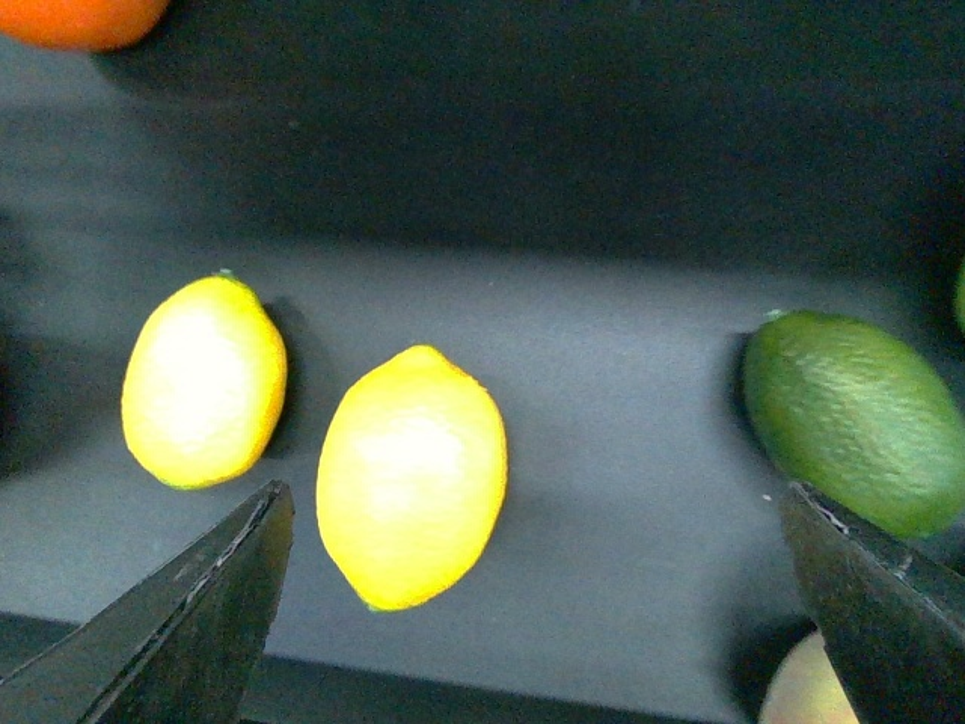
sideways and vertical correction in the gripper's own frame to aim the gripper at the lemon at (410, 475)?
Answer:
left by 3.1 centimeters / down by 5.7 centimeters
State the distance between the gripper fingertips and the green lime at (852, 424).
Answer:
about 13.8 centimeters
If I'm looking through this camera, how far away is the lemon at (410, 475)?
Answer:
about 19.4 centimeters
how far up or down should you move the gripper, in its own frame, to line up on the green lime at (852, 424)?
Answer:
down by 3.9 centimeters
